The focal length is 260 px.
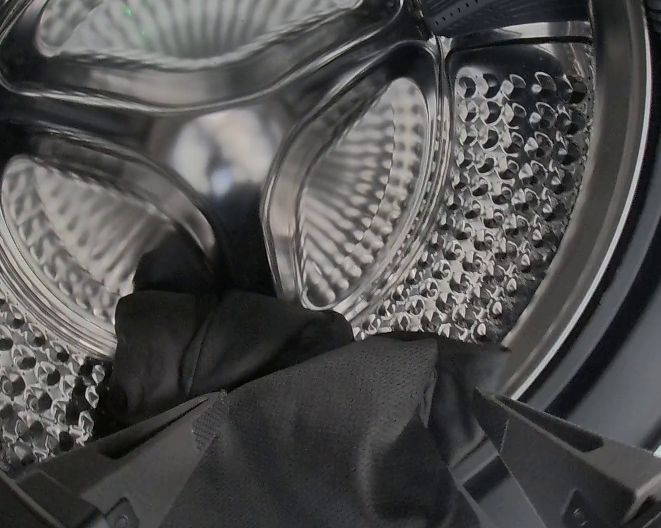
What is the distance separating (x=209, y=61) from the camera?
0.150 metres

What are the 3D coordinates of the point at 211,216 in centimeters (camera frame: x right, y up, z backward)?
(-9.3, 3.7, -19.4)

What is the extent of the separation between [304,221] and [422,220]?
0.173 m

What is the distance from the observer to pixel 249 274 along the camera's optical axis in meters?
0.231

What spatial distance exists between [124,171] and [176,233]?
65 millimetres

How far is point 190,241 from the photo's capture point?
0.670ft

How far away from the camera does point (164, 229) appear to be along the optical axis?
0.648 feet

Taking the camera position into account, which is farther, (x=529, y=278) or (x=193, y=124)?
(x=529, y=278)

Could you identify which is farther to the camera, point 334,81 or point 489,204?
point 489,204

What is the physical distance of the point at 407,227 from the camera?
35.0 centimetres

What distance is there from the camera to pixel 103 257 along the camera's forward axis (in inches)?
8.07

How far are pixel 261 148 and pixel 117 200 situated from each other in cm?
12.5

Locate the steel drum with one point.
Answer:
(195,9)

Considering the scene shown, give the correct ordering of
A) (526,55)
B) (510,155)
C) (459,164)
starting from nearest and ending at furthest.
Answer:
(526,55) → (510,155) → (459,164)

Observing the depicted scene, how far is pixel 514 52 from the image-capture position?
0.503ft

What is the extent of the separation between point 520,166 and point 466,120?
0.283ft

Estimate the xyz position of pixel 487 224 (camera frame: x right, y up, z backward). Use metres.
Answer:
(0.168, 0.043, -0.250)

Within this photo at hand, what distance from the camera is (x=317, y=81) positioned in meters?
0.182

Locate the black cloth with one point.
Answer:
[314,481]
